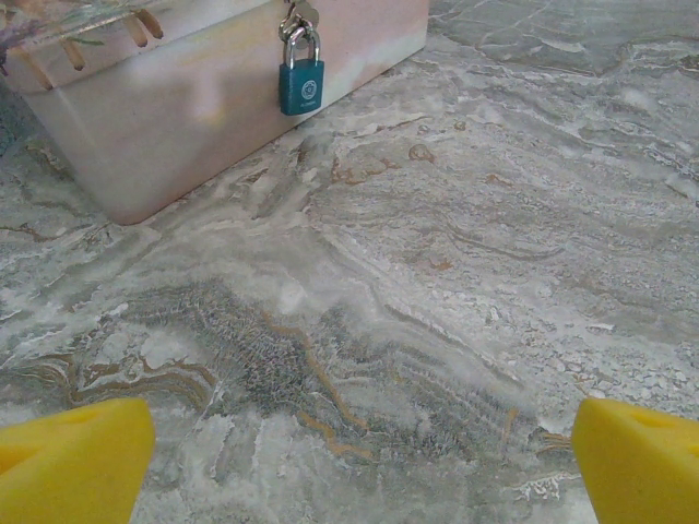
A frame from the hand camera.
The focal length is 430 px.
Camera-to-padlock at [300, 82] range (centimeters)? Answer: 22.4 centimetres.
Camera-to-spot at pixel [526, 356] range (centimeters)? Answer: 16.1 centimetres.
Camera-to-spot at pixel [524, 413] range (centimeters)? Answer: 14.8 centimetres.
